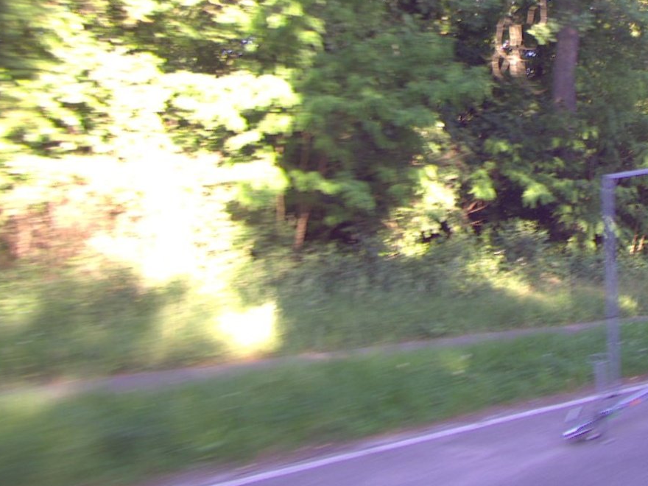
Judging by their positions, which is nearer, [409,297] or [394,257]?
[409,297]

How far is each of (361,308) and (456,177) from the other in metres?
6.91

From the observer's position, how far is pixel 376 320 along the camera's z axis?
10.7m

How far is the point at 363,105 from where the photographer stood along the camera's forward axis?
12855 millimetres

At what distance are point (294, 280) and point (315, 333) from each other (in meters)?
1.39

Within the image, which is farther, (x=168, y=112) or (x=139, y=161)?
(x=168, y=112)

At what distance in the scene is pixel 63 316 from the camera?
8950 mm

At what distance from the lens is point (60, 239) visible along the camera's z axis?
10773 mm

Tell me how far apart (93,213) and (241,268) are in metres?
2.29

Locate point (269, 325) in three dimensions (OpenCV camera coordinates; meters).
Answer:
(-0.71, 1.05, 9.75)

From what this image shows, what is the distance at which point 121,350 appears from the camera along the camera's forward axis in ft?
28.1

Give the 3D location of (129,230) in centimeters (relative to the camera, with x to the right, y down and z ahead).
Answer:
(-335, -20, 1301)

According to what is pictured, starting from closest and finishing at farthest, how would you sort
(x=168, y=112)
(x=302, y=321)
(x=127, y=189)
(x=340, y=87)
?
(x=302, y=321) < (x=127, y=189) < (x=340, y=87) < (x=168, y=112)

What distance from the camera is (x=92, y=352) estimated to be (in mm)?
8423

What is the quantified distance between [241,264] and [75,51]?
3767 mm

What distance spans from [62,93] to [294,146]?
6.04m

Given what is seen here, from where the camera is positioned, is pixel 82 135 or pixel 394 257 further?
pixel 394 257

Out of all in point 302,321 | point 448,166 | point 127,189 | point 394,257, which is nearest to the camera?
point 302,321

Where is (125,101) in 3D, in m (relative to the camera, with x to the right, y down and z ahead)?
(-3.16, -2.19, 12.04)

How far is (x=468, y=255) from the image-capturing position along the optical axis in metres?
14.9

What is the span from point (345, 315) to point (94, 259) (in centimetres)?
359

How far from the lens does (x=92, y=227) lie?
10.9 metres

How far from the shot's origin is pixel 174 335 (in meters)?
9.12
